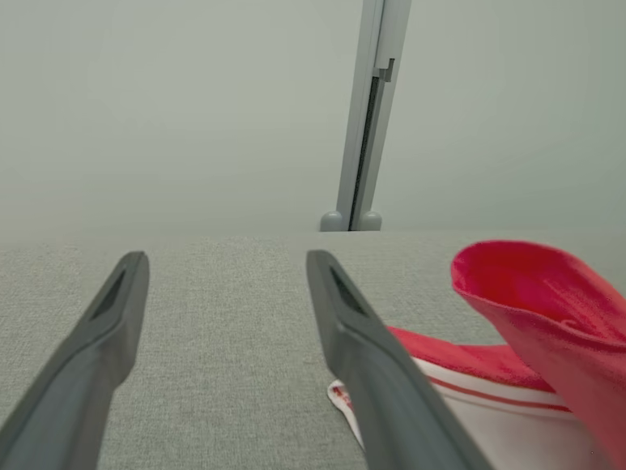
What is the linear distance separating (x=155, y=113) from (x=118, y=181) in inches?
5.69

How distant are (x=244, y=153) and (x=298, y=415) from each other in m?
0.543

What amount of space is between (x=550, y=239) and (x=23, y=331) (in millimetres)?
503

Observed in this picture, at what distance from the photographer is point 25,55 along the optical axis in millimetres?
542

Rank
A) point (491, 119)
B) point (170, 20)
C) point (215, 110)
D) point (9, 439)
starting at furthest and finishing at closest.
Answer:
1. point (491, 119)
2. point (215, 110)
3. point (170, 20)
4. point (9, 439)

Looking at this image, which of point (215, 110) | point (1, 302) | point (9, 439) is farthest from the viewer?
point (215, 110)

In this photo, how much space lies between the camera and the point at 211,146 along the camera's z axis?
0.672m

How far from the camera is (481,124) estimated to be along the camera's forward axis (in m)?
0.744

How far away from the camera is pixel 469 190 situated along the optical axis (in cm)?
80.6

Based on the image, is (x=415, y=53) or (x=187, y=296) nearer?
(x=187, y=296)

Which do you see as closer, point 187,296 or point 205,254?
point 187,296

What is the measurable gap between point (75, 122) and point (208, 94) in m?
0.231

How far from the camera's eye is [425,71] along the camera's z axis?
2.242 feet

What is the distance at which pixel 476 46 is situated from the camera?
678 mm

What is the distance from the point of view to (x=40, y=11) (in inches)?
20.50

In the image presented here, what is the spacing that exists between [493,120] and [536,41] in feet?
0.432

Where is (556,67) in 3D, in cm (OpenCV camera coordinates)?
(40.0, -27.8, 71.9)

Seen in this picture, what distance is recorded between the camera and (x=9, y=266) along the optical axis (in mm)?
326

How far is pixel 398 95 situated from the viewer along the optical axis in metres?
0.694

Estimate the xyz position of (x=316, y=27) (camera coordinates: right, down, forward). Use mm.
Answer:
(6, -322, 620)

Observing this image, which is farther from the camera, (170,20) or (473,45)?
(473,45)

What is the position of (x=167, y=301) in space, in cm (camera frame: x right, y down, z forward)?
(-11.1, 5.1, 29.2)

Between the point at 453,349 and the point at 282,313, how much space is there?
11.2 centimetres
